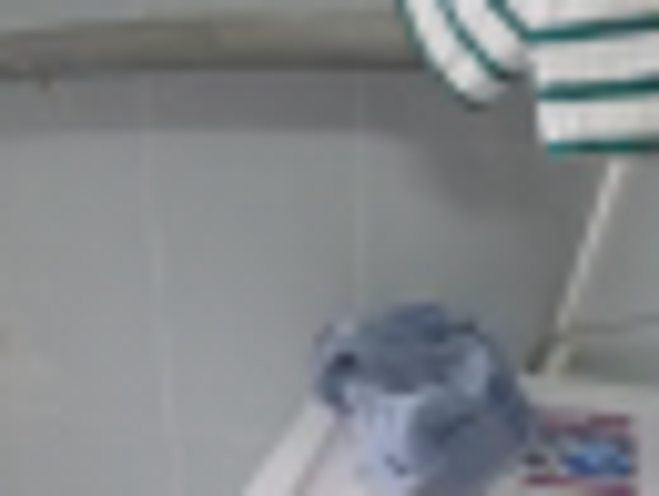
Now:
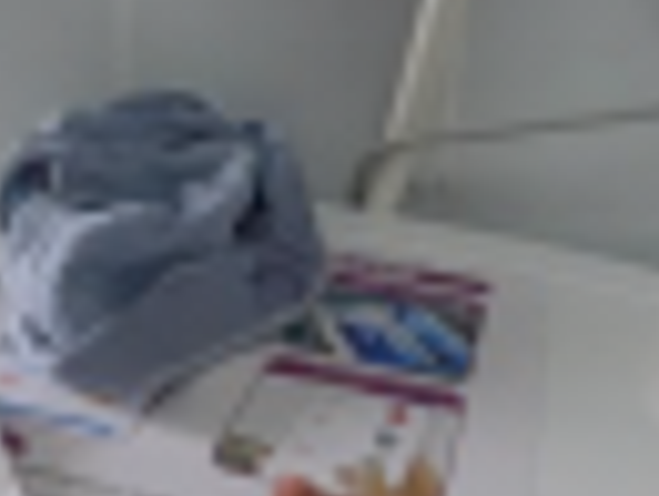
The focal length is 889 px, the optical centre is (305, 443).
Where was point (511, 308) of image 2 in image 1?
[650, 434]
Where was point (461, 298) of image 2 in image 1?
[620, 430]
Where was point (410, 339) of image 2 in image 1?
[599, 458]
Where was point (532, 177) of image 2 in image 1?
[647, 344]
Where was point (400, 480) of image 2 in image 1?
out of view
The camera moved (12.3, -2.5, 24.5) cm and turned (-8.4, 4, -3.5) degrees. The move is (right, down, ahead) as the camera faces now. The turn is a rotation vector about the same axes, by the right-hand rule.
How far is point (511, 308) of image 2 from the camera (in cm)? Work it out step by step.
Same point in image 1: (650, 434)
Lens distortion: too large to triangulate
Depth ~ 40.6 cm
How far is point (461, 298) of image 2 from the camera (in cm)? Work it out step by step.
Same point in image 1: (620, 430)
Lens distortion: too large to triangulate
Depth ~ 40.8 cm
